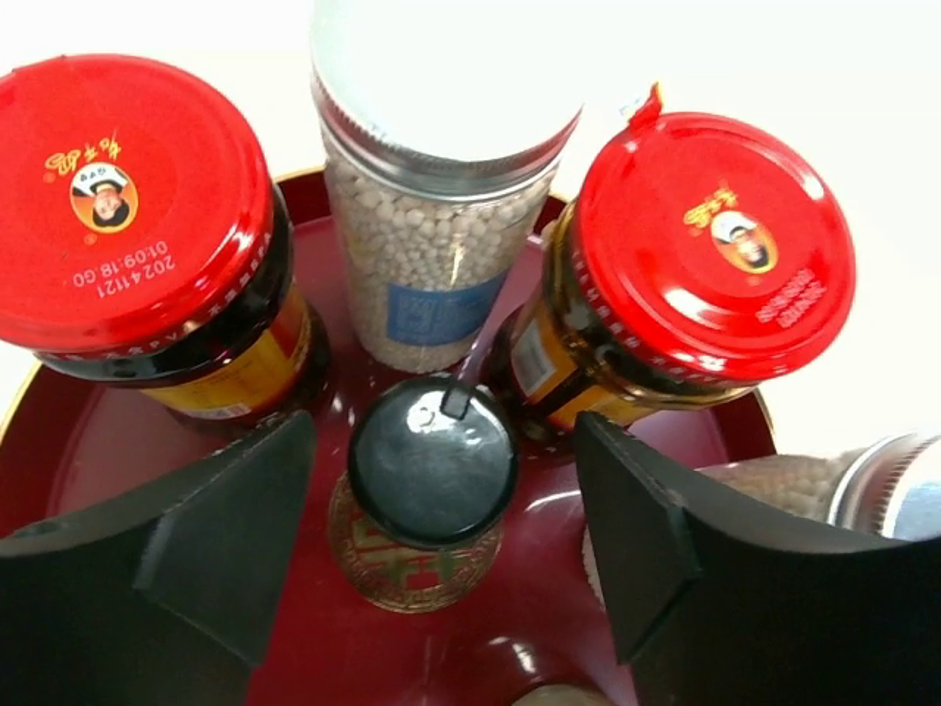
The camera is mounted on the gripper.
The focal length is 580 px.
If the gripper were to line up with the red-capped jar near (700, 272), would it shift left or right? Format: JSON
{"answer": "right"}
